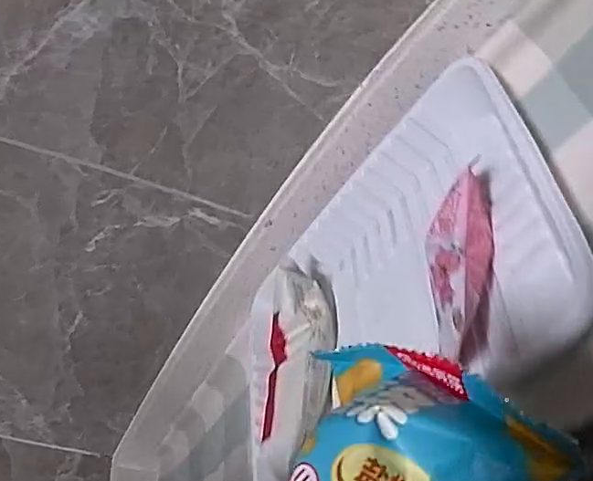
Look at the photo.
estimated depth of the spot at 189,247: 45 centimetres
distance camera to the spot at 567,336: 18 centimetres
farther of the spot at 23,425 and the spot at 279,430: the spot at 23,425
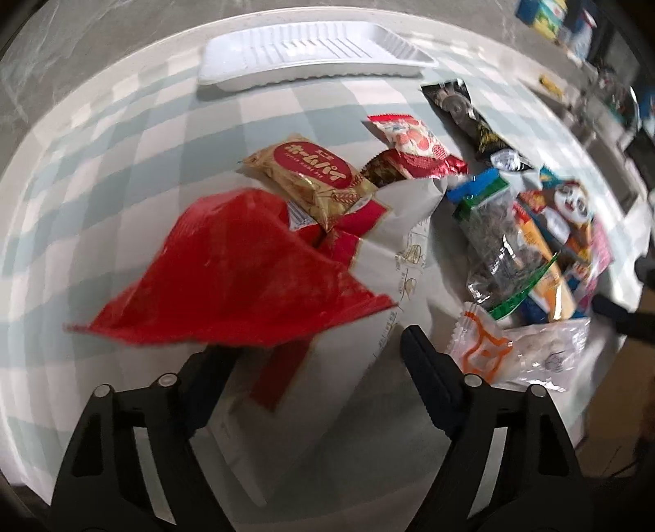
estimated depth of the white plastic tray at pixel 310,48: 26 centimetres
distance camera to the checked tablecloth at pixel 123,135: 18 centimetres
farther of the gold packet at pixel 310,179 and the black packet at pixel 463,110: the black packet
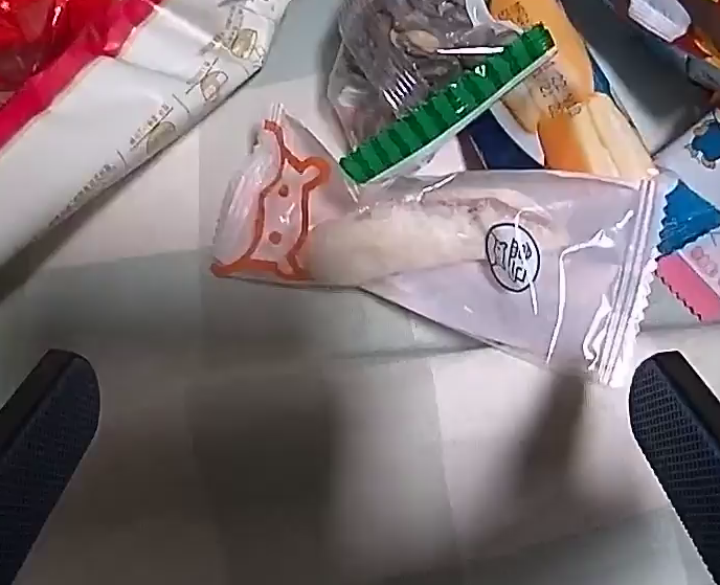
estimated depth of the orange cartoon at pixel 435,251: 15 centimetres
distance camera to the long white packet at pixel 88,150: 16 centimetres
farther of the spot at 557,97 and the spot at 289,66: the spot at 289,66
